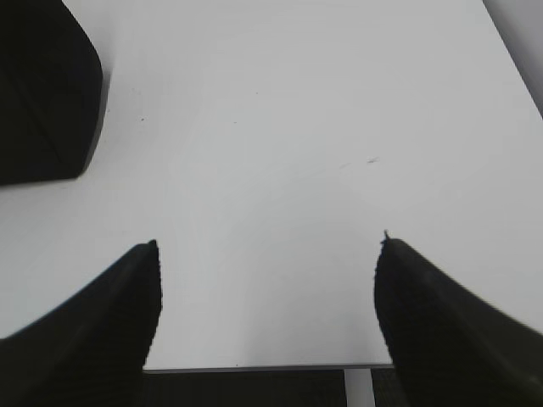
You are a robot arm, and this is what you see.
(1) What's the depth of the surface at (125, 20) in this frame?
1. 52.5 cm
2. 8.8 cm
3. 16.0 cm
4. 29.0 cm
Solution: 1
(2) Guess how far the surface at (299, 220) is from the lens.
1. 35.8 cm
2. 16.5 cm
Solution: 1
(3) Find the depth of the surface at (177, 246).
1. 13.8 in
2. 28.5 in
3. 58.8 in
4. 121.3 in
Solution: 1
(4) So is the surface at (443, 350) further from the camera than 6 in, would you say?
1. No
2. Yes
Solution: 1
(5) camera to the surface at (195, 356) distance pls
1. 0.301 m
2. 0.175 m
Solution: 1
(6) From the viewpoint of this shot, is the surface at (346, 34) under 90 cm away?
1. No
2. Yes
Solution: 2
